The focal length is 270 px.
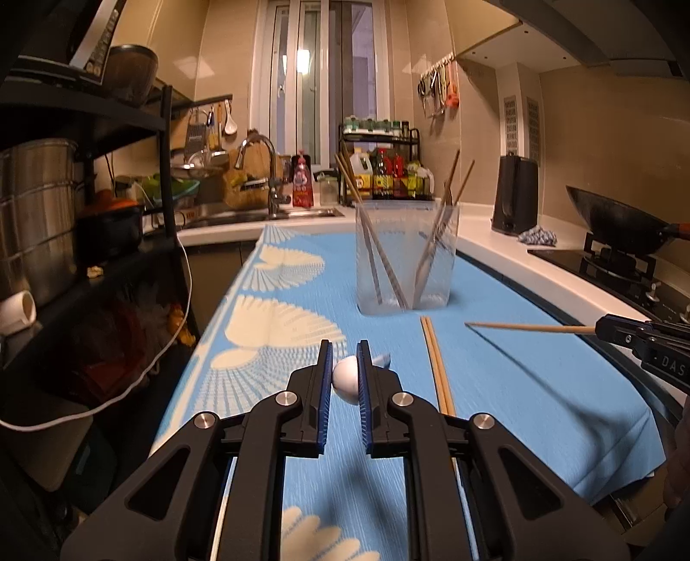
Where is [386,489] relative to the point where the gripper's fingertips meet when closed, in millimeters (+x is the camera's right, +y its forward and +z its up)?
(28, 9, -108)

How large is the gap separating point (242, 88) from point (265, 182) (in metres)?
0.603

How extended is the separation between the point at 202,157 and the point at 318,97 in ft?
2.340

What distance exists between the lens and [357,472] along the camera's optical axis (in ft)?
0.506

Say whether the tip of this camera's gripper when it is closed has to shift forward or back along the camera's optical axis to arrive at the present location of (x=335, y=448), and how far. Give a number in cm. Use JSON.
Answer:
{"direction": "forward", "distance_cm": 4.5}

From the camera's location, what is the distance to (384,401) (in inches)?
3.13

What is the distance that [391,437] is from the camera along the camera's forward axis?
6.4cm

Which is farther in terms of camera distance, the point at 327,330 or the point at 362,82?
the point at 362,82

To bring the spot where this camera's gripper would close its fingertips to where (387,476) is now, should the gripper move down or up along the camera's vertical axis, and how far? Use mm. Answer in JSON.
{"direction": "down", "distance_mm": 104}

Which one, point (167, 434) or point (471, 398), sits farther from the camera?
point (471, 398)

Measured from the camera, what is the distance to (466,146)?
2.919 ft

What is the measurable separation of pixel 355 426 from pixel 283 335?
0.157 metres

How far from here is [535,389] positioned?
208mm

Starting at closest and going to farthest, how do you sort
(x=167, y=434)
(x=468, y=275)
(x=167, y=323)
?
(x=167, y=434) → (x=468, y=275) → (x=167, y=323)

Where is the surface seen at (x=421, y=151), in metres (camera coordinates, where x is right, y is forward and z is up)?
(0.390, 1.214, 0.668)

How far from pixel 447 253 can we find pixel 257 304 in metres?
0.294

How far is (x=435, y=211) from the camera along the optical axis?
33.8cm

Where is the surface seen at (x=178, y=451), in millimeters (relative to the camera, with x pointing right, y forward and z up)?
(-44, 49, -45)

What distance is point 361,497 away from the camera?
0.133m

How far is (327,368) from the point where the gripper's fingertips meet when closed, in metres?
0.028

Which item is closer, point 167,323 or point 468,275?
point 468,275

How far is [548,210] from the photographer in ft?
2.799

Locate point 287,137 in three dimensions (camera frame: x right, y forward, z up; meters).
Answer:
(-0.319, 1.291, 0.796)

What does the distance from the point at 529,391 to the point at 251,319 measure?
1.152ft

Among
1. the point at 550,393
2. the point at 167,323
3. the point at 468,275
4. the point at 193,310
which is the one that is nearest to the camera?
the point at 550,393

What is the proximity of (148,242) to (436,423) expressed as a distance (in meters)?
0.876

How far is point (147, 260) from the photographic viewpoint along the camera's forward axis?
55.9 centimetres
